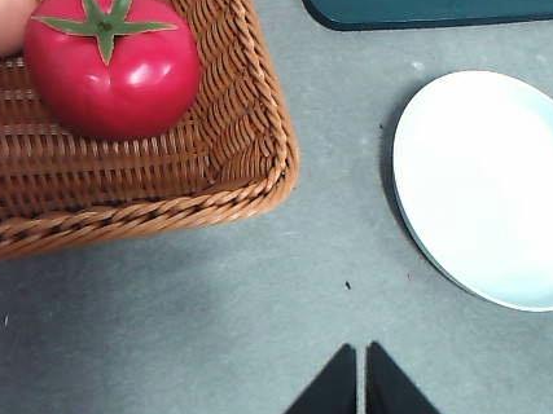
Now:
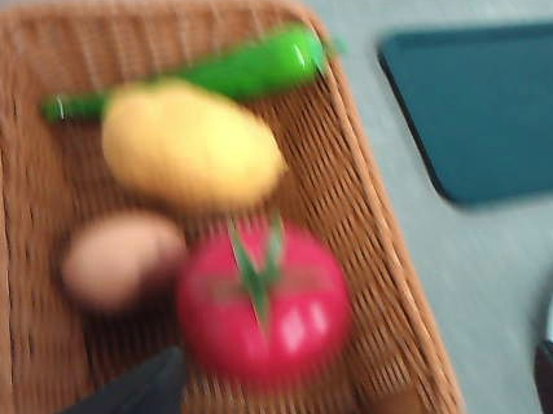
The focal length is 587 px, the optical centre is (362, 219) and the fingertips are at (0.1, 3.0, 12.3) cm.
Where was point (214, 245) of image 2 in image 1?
out of view
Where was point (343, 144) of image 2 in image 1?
out of view
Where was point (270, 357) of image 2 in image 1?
[113, 93]
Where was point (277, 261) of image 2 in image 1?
[124, 10]
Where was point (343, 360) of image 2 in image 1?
[198, 133]
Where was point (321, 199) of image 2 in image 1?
out of view
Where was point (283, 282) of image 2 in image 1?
[129, 29]
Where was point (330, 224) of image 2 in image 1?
[191, 8]
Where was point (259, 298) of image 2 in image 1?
[105, 40]
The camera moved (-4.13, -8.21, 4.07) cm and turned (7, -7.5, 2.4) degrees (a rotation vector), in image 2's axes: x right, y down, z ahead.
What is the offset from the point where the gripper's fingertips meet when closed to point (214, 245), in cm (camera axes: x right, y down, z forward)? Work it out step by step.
Match in image 1: out of view, so can't triangulate
Depth ≈ 27.8 cm
Right of the camera = (x - centre x) · depth / focal length = (214 - 362) · 27.8 / 587 = -7.0 cm
Down from the camera = (y - centre y) · depth / focal length = (245 - 219) · 27.8 / 587 = 1.2 cm
From the fingertips = (right, down, depth) - fingertips = (-7.0, 1.2, 27.8) - (0.1, 3.0, 12.3) = (-7.1, -1.8, 15.5) cm
Between the fingers? no
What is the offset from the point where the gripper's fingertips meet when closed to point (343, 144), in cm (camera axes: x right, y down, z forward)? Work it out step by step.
Match in image 1: out of view, so can't triangulate
Depth ≈ 34.4 cm
Right of the camera = (x - centre x) · depth / focal length = (343 - 362) · 34.4 / 587 = -1.1 cm
Down from the camera = (y - centre y) · depth / focal length = (144 - 219) · 34.4 / 587 = -4.4 cm
From the fingertips = (right, down, depth) - fingertips = (-1.1, -4.4, 34.4) - (0.1, 3.0, 12.3) = (-1.2, -7.4, 22.1) cm
Between the fingers? no
